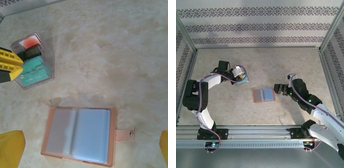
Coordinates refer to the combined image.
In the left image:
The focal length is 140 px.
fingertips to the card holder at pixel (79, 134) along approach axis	13.5 centimetres
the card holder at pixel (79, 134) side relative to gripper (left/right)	left
